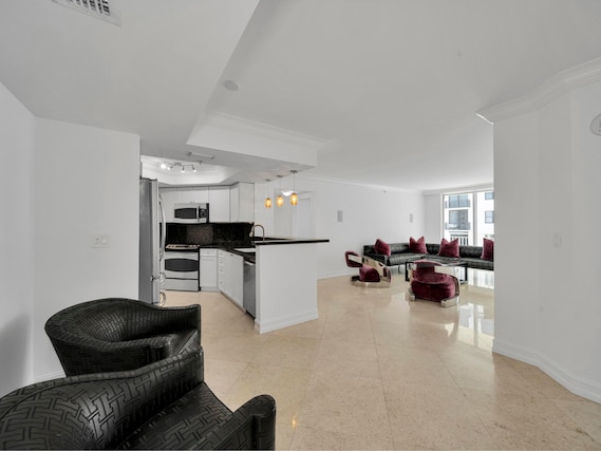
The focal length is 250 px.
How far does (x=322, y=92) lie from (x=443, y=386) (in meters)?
2.71

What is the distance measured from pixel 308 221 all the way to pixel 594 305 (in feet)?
17.6

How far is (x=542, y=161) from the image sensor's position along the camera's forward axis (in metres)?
2.26

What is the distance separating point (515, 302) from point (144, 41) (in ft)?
11.6

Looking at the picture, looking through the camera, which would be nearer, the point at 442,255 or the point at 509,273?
the point at 509,273

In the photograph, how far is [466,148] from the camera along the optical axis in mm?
4005

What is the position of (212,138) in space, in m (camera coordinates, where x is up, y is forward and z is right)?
(1.01, 2.99, -1.01)

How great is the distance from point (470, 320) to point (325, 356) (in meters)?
2.28

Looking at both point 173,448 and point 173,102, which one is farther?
point 173,102

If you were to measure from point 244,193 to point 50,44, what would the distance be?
420cm

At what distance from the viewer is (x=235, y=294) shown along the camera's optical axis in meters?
4.26

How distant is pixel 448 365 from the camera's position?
2362mm

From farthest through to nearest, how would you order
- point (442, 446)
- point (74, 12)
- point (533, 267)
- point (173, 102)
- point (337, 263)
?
point (337, 263) > point (533, 267) > point (173, 102) > point (442, 446) > point (74, 12)

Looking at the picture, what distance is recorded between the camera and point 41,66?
56.7 inches

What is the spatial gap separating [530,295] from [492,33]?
2.23m

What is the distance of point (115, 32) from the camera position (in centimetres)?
122

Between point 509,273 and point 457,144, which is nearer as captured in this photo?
point 509,273

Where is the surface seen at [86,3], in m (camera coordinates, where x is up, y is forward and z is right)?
(0.91, 1.07, -0.88)

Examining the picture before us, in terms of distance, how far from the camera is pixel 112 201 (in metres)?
2.35

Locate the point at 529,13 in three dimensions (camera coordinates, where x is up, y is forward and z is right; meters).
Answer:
(1.21, 1.42, 1.30)

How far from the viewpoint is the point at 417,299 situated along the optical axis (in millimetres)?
4493

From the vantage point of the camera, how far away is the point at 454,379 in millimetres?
2147

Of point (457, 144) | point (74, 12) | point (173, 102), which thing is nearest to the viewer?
point (74, 12)
